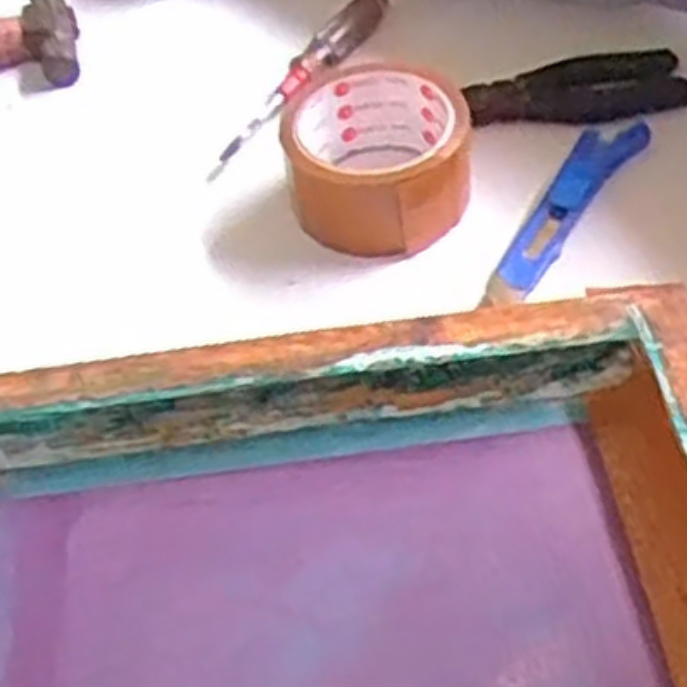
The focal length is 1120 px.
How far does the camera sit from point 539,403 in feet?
1.63

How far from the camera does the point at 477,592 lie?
1.441ft

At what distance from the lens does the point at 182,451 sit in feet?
1.63

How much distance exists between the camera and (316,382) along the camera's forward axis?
482 mm

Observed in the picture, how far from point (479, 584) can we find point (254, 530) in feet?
0.32

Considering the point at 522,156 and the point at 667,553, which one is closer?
the point at 667,553

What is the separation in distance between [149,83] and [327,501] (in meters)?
0.34

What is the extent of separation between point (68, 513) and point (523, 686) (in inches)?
8.17

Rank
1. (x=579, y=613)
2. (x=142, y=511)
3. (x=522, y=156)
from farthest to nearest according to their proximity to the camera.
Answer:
(x=522, y=156)
(x=142, y=511)
(x=579, y=613)

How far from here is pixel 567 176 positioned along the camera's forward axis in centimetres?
57.7

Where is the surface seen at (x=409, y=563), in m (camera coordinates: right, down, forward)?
(0.027, 0.090, 0.453)

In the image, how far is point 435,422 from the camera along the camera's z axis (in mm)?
501

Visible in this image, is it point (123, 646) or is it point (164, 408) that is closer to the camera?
point (123, 646)

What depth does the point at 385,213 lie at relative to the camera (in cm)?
54.9

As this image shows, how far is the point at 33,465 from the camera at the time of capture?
1.624ft

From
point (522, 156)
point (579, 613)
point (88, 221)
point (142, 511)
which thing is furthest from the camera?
point (88, 221)

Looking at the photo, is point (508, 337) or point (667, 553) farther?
point (508, 337)

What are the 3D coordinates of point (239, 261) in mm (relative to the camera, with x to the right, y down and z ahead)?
(-55, -43, 599)

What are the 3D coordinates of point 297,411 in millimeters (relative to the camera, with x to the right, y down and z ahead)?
(-20, 30, 490)

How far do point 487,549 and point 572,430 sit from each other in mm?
73

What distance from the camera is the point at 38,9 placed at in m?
0.70

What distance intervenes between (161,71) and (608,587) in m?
0.43

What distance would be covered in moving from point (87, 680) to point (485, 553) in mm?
165
